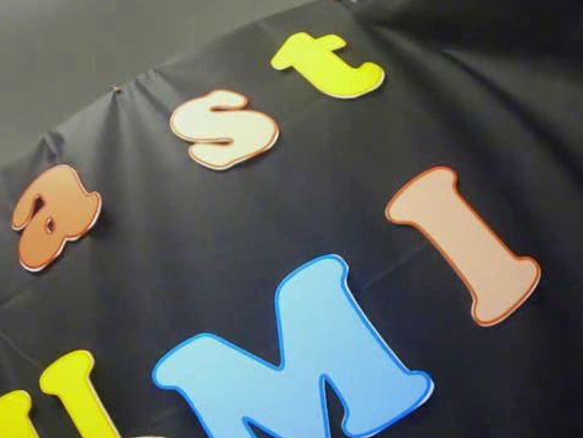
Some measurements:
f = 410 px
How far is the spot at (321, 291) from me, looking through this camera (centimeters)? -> Looks like 57.6 cm.
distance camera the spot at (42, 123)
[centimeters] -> Estimated at 176.7 cm.
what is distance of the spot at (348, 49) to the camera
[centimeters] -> Its depth is about 84.7 cm.
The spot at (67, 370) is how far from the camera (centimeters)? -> It's roughly 52.9 cm from the lens.
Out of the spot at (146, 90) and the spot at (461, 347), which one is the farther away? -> I think the spot at (146, 90).
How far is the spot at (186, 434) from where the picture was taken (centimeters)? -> Roughly 48.0 cm.
